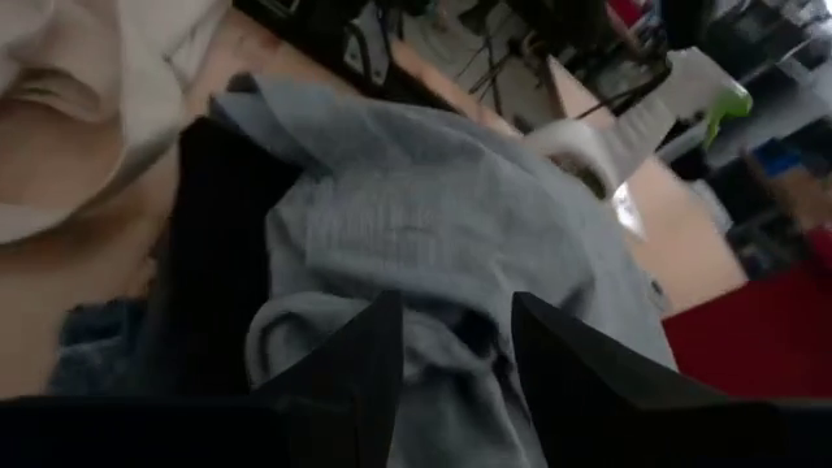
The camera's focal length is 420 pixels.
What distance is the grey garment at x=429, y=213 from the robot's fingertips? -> 38 mm
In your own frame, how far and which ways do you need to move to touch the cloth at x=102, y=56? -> Left: 190 mm, up: 68 mm and forward: 162 mm
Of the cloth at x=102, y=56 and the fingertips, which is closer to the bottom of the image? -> The fingertips
